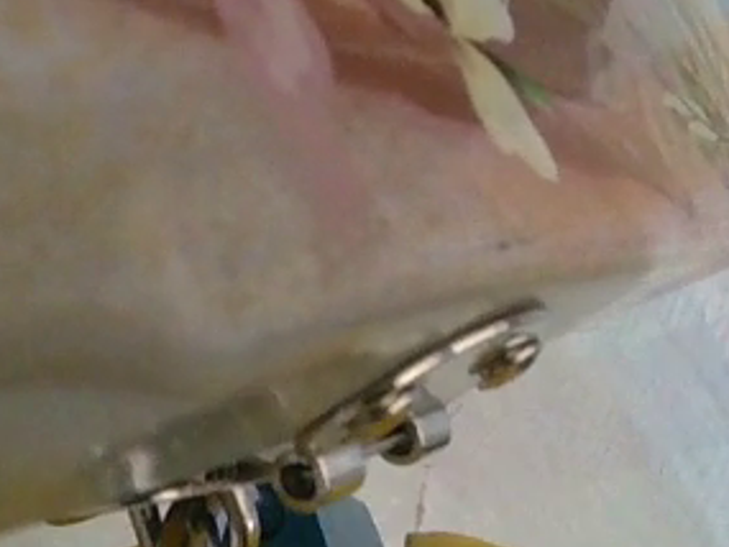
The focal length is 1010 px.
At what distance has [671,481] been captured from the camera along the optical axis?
0.299m

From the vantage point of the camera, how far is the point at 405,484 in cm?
18.8

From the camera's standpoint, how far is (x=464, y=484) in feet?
0.672

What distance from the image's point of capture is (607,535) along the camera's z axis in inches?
9.87

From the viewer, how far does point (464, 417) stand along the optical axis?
8.44 inches

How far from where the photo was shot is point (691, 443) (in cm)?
32.7
